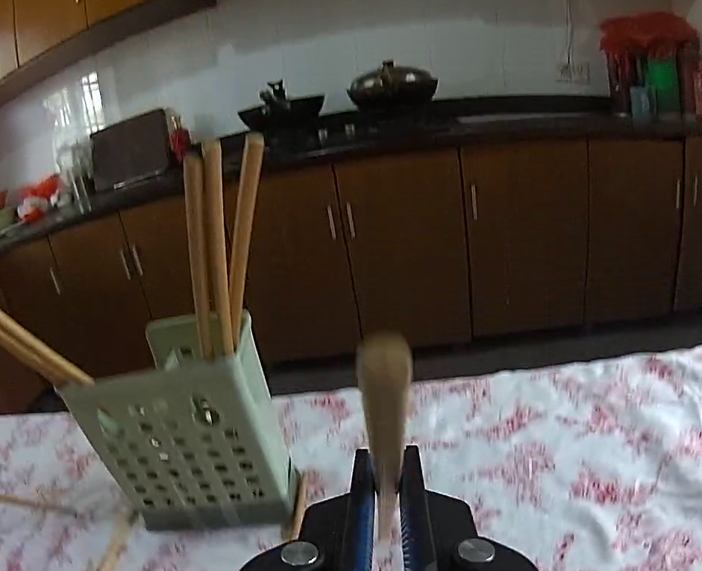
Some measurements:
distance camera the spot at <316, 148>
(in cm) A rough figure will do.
The camera is 141cm from the spot at <316, 148>.
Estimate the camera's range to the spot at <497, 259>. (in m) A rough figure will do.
Depth: 1.46m.
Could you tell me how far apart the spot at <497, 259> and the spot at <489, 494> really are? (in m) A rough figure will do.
1.25m or so.
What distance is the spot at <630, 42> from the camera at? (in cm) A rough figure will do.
Maybe 145cm.
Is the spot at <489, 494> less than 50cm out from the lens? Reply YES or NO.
YES.
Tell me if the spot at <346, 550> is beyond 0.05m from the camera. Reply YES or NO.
YES.
